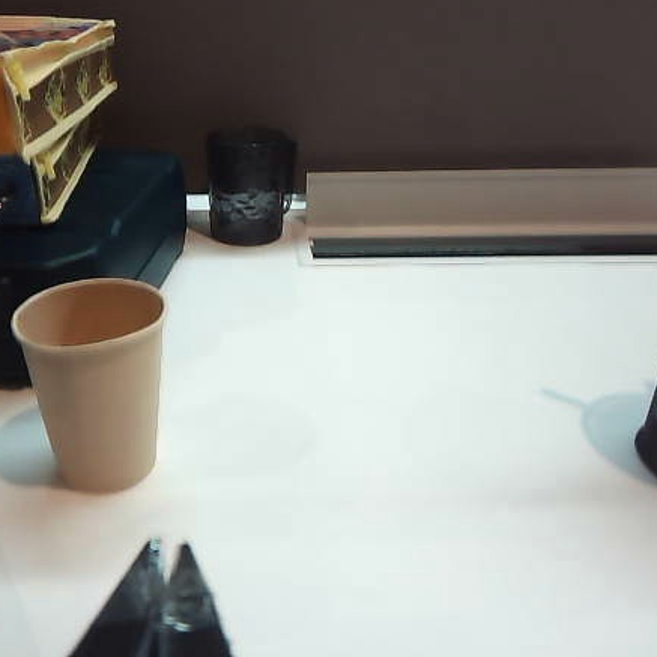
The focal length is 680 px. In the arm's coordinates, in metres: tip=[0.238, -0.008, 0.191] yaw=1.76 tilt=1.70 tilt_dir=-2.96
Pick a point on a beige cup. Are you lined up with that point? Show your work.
Beige cup: at (93, 382)
Where the gripper would land, going straight down: below the picture
Offset right in the picture ≈ -0.061 m
Offset up in the picture ≈ 0.207 m
Picture right, in the arm's axes = (cos(yaw), sin(yaw)) = (cos(1.76), sin(1.76)) = (-0.188, 0.982)
Picture up, in the arm's axes = (-sin(yaw), cos(yaw)) = (-0.982, -0.188)
Move = offset right * picture right + offset up * picture up = -0.061 * (-0.188, 0.982) + 0.207 * (-0.982, -0.188) = (-0.192, -0.099) m
Goal = tip + move = (0.238, -0.008) + (-0.192, -0.099) = (0.046, -0.107) m
Distance to move = sqrt((-0.192)^2 + (-0.099)^2) = 0.216 m
Lined up (within 0.02 m)? 0.216 >= 0.02, so no
